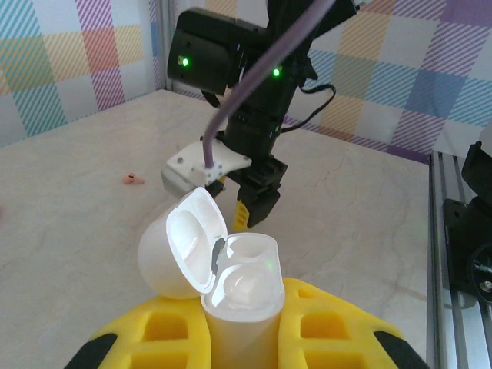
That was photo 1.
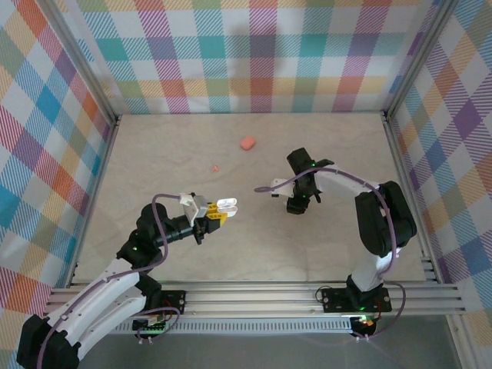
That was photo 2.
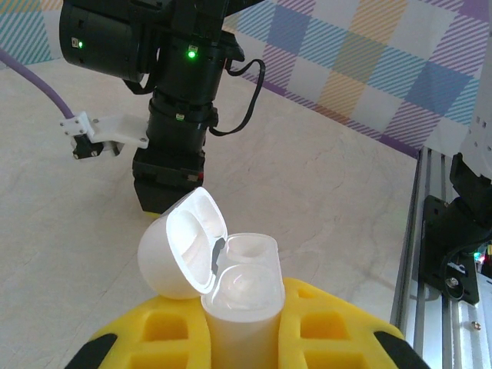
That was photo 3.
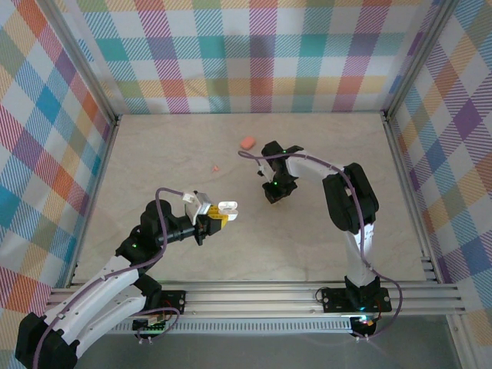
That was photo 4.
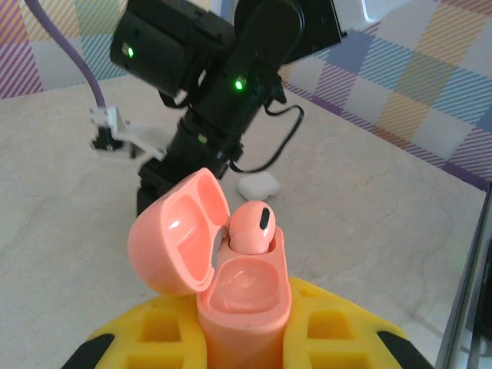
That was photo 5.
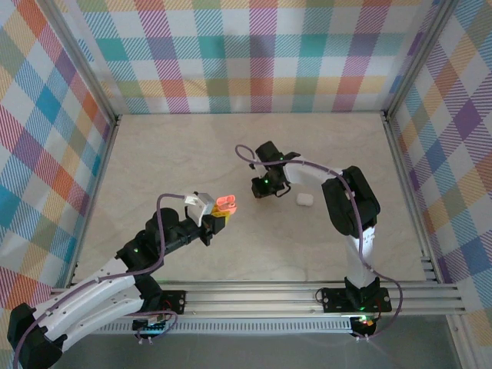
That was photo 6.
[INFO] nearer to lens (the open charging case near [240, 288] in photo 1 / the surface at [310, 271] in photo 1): The open charging case near [240, 288] in photo 1.
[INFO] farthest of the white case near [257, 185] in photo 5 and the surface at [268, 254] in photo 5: The white case near [257, 185] in photo 5.
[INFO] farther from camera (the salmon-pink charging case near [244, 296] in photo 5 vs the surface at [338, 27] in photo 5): The surface at [338, 27] in photo 5.
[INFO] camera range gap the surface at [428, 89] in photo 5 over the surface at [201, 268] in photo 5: 55.9 centimetres.
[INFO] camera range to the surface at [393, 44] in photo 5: 63.5 centimetres.
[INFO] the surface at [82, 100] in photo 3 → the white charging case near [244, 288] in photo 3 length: 53.5 centimetres.
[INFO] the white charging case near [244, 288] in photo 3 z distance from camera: 7.9 centimetres.
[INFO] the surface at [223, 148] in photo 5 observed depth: 26.2 centimetres.
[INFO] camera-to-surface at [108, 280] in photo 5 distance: 30.5 centimetres.
